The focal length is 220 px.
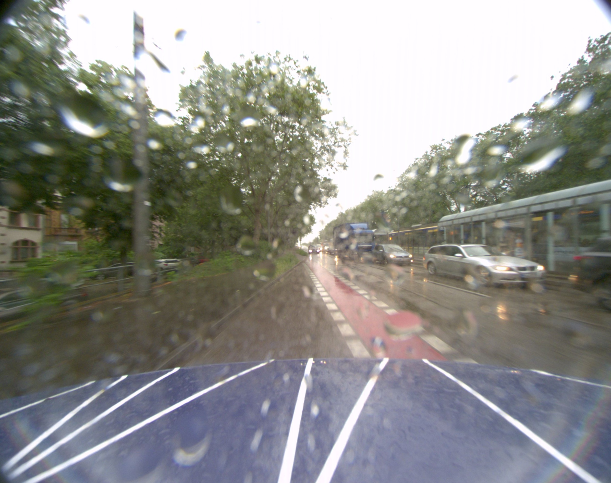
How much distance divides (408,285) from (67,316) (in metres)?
9.86

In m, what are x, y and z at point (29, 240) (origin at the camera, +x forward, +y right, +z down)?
(24.11, -28.82, -0.09)

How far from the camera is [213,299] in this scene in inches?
270

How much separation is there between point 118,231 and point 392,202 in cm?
5114

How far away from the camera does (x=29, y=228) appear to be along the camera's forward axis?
945 inches

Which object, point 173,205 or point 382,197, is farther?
point 382,197

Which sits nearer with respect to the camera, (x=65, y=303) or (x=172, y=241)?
(x=65, y=303)

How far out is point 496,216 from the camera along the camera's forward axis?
32.2 feet

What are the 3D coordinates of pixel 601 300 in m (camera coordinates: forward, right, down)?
(4.34, 6.02, 1.19)

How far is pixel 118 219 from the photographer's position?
16.3 metres

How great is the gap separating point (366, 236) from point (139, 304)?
61.8ft

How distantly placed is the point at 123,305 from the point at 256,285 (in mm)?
4484

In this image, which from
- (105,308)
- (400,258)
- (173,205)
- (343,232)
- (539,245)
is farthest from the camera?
(343,232)

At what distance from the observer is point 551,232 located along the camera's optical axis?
7.62 meters

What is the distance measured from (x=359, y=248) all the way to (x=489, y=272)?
47.9ft

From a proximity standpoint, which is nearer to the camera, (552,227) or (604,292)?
(604,292)

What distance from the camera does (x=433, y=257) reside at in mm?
9921

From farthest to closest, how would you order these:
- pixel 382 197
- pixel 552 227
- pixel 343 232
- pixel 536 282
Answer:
pixel 382 197, pixel 343 232, pixel 552 227, pixel 536 282

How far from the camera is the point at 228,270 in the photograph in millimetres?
12707

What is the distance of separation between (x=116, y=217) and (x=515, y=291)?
25.5 meters

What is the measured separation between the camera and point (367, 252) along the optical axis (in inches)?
839

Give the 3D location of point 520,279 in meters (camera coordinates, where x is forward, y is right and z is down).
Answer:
(6.39, 6.38, 1.11)

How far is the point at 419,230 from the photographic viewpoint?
21.2 meters
